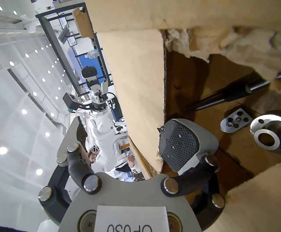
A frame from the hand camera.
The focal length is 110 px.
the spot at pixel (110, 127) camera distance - 0.50 meters.
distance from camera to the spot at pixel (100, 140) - 0.52 meters.
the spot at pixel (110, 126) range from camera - 0.49 meters.
